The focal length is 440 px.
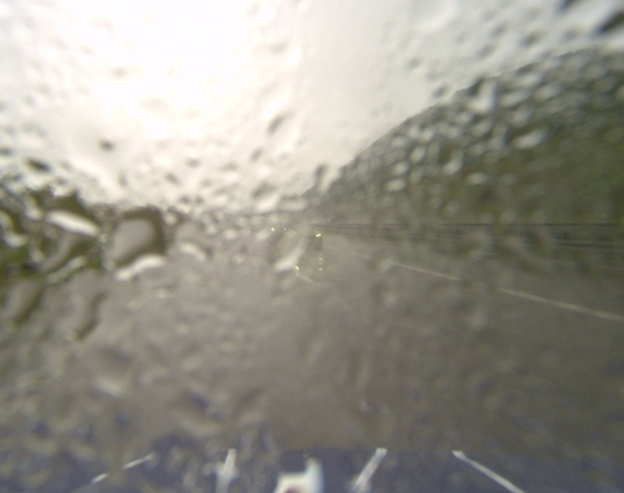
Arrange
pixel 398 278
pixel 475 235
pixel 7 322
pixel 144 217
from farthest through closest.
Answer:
pixel 144 217 > pixel 475 235 > pixel 398 278 > pixel 7 322

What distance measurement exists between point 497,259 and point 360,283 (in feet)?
31.7

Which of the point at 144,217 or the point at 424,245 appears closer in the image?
the point at 424,245

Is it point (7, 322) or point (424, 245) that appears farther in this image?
point (424, 245)

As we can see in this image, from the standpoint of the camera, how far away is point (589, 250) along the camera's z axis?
14.8m

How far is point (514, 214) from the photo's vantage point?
2355 inches

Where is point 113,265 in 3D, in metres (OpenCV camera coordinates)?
(-9.21, 0.87, 18.72)

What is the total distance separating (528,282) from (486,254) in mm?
7755

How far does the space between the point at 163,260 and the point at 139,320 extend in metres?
13.2

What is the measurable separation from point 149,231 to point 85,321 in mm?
40019

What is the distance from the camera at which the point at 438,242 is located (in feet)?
82.2

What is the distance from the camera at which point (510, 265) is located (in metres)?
18.7

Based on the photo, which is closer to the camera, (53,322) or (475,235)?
(53,322)

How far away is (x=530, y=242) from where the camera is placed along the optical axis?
56.4ft

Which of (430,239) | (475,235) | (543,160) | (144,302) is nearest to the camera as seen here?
(144,302)

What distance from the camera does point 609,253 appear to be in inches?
551

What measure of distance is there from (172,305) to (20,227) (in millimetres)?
16915

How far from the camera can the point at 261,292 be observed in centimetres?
1002

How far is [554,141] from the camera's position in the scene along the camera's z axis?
84283mm

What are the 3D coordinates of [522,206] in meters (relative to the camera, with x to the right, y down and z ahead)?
(24.39, -5.01, 58.94)

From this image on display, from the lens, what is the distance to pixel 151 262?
1907cm

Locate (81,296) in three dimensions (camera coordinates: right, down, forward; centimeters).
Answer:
(-580, 124, 1008)

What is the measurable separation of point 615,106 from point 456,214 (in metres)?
27.8
